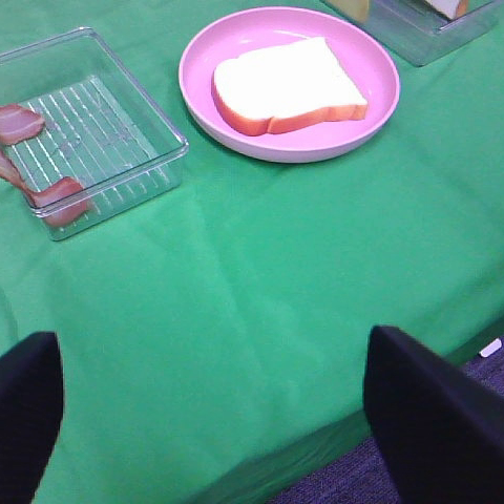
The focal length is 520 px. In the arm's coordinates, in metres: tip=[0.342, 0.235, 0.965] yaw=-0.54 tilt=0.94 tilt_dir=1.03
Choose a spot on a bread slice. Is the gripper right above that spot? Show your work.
Bread slice: pixel (292, 86)
Where the gripper would land: (201, 493)
Gap right in the image ~ 0.080 m
Gap up in the image ~ 0.344 m
Image right, in the arm's axes = (cos(yaw), sin(yaw)) = (cos(-0.54), sin(-0.54)) = (0.858, -0.514)
Image up, in the arm's axes = (-sin(yaw), cos(yaw)) = (0.514, 0.858)
Move = gap right * image right + gap up * image up = 0.080 * (0.858, -0.514) + 0.344 * (0.514, 0.858) = (0.245, 0.254) m
Target = tip + move = (0.342, 0.235) + (0.245, 0.254) = (0.587, 0.489) m
Distance to move = sqrt(0.245**2 + 0.254**2) = 0.353 m
Lined up (within 0.02 m)? 0.353 >= 0.02, so no
